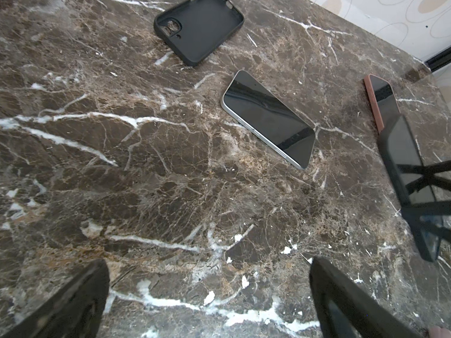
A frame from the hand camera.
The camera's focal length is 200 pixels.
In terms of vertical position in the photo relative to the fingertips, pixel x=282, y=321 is further down.
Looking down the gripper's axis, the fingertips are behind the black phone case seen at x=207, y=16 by 30.0 centimetres.
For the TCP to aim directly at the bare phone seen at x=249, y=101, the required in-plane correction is 5.7 centimetres to the right and 2.7 centimetres up.
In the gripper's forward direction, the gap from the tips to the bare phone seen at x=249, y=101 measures 21.3 centimetres.
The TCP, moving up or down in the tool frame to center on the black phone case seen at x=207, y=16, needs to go 12.8 centimetres up.
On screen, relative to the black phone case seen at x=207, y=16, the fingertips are lower.
